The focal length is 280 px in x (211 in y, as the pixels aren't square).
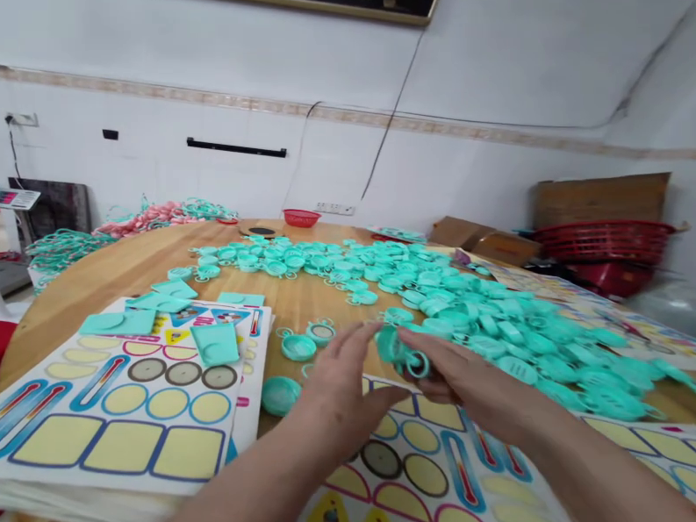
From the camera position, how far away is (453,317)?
0.576m

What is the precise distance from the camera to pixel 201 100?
47.87 inches

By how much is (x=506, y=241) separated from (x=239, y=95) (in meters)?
1.668

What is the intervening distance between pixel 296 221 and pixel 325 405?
0.999 metres

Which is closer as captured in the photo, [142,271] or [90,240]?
[142,271]

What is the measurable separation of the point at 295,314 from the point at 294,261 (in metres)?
0.224

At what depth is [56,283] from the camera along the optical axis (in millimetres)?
370

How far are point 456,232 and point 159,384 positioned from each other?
5.758ft

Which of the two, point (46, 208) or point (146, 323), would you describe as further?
point (46, 208)

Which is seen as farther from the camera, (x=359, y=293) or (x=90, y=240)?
(x=90, y=240)

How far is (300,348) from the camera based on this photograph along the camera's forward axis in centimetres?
38.8

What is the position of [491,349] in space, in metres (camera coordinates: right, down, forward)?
(0.206, 0.178, 0.502)

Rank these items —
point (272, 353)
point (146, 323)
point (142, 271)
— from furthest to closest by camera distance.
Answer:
point (142, 271) → point (272, 353) → point (146, 323)

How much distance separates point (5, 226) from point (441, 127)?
9.225ft

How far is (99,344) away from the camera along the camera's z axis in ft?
0.871

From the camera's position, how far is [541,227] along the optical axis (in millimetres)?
2144

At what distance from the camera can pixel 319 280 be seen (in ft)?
2.117

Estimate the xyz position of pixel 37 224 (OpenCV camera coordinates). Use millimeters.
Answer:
(-1830, -277, 1214)

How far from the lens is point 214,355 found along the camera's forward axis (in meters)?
0.299

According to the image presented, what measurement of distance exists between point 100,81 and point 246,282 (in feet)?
5.279

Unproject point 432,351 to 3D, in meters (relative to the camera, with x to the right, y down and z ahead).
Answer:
(0.067, 0.102, 0.269)

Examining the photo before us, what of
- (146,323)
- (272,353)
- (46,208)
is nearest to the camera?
(146,323)

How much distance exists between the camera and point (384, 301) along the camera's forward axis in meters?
0.623
